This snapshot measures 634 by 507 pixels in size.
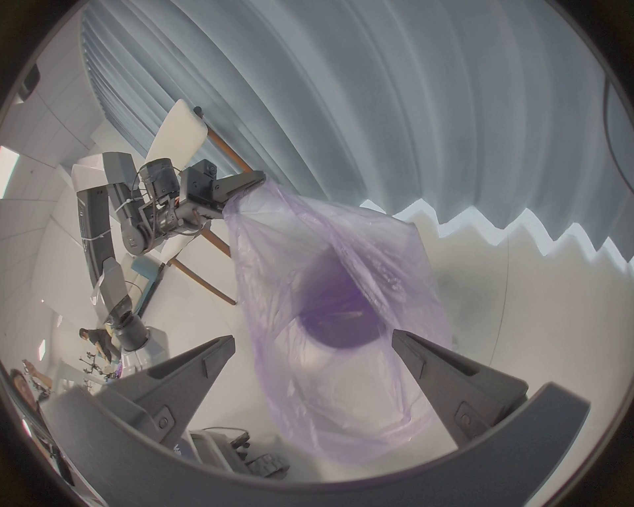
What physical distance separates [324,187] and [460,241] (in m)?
0.494

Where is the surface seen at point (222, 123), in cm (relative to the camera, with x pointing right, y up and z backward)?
(-41.4, 57.7, -58.2)

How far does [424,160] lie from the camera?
412mm

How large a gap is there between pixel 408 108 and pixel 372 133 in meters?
0.121

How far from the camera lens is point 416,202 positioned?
54.6 cm

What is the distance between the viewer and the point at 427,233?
0.485m

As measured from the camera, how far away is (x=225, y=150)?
0.572 meters

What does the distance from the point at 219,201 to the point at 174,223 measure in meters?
0.083

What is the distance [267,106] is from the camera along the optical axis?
15.87 inches

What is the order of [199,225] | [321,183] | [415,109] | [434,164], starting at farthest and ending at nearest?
[321,183], [434,164], [415,109], [199,225]

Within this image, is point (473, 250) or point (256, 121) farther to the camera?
point (256, 121)

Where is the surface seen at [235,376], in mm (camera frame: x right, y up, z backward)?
(-343, -521, -588)

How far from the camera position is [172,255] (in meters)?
0.478

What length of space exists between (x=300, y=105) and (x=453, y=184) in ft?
1.582

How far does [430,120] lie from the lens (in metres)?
0.280

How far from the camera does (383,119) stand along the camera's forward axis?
34.7 cm

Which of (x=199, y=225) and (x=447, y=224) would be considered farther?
(x=447, y=224)

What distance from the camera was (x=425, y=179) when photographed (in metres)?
0.468

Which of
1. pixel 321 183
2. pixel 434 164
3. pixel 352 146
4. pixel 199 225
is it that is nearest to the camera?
pixel 199 225

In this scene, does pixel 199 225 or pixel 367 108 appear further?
pixel 367 108

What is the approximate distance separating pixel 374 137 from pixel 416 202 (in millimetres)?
290

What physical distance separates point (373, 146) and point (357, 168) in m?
0.181

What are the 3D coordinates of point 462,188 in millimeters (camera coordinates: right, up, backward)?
(388, 172, -348)
